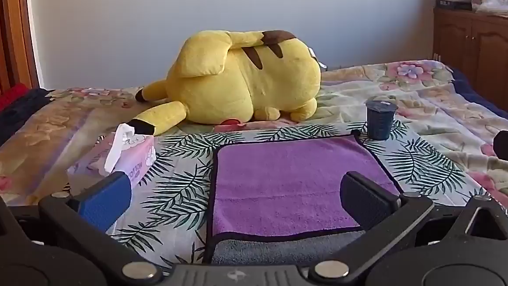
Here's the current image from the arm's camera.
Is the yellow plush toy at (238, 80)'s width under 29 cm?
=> Yes
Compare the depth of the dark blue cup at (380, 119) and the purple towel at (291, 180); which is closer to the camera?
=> The purple towel, it seems.
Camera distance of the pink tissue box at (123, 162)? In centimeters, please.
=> Close to 46.2 cm.
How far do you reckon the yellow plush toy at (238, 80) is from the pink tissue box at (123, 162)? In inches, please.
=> Somewhere around 14.9 in.
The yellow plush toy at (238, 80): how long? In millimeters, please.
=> 382 mm or so.
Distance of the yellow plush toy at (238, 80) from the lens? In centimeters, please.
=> 76.9 cm or so.
